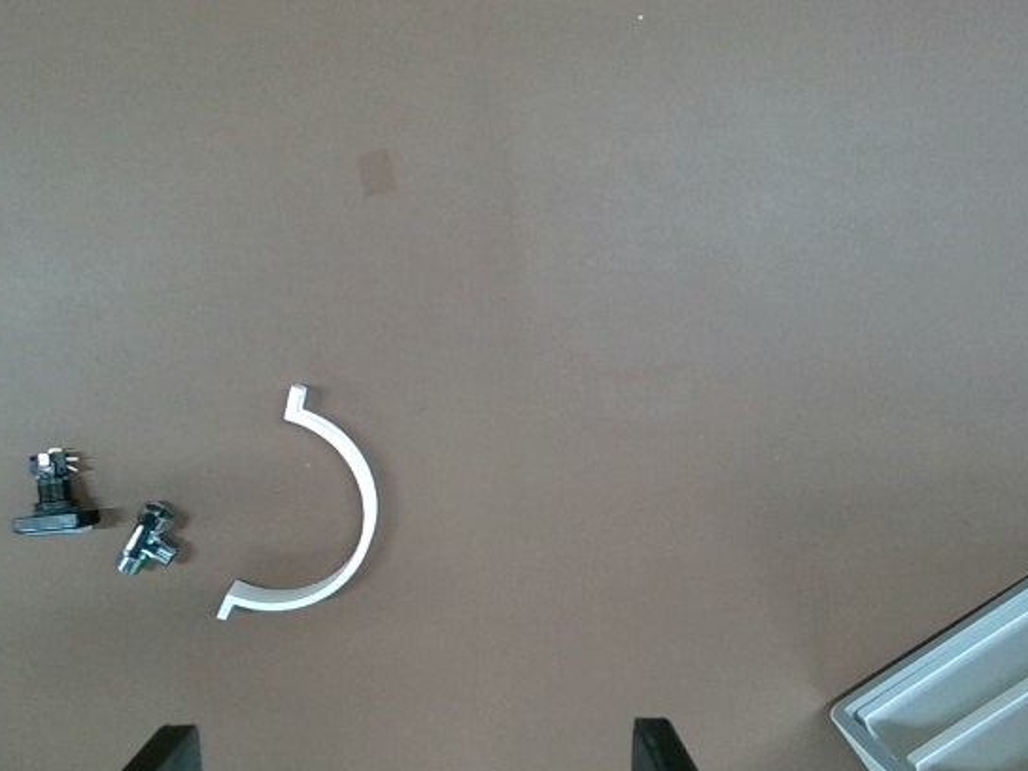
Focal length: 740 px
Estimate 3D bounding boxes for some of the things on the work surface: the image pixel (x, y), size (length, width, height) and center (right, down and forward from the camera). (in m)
- black mechanical part: [57, 511]; [0.062, 0.061, 0.021]; [-0.355, 0.080, 0.540] m

